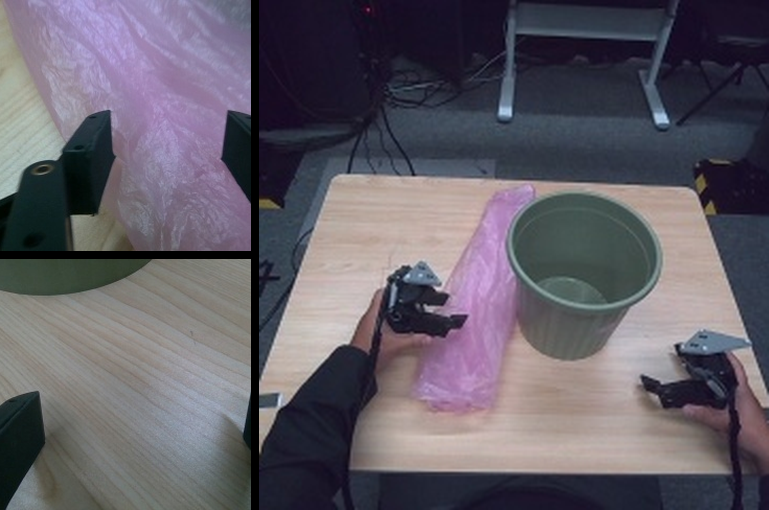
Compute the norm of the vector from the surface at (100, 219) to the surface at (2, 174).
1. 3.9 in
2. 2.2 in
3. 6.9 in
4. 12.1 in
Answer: 2
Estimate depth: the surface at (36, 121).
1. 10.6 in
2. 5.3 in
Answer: 2
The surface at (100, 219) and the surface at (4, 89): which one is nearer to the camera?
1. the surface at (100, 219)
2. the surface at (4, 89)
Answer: 1
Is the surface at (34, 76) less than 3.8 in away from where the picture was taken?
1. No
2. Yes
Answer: 1
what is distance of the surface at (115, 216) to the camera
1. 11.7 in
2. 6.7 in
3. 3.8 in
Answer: 3
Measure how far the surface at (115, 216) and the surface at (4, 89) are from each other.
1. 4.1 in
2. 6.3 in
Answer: 1
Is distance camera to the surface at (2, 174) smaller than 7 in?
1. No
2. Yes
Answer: 2
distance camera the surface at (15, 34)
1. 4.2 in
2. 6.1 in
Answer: 2
